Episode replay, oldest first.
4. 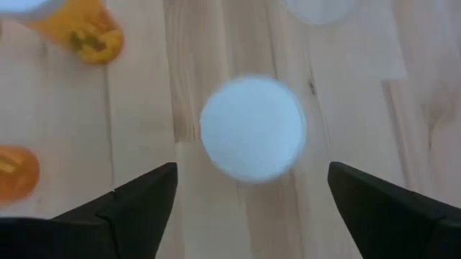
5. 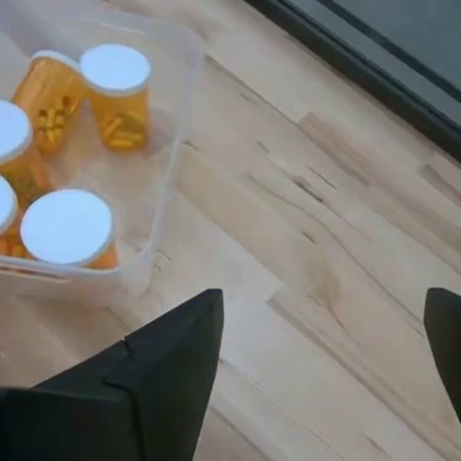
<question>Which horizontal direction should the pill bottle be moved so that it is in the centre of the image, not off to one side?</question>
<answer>Right.</answer>
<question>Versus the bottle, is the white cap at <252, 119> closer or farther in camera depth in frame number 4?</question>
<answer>Closer.</answer>
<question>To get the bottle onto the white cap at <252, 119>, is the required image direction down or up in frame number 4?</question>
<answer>Up.</answer>
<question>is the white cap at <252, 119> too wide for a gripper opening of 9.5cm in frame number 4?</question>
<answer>No.</answer>
